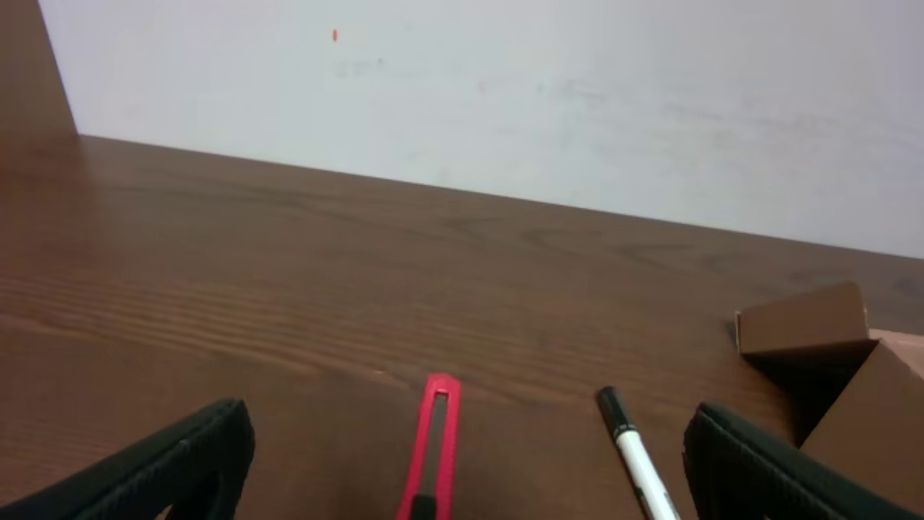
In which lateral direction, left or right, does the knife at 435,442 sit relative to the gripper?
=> Left
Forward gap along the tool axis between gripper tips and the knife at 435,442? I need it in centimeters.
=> Approx. 13.6 cm
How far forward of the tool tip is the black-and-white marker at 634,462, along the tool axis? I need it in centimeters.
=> Approx. 12.6 cm
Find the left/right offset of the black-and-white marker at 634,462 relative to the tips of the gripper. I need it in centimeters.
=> 10.1 cm to the right
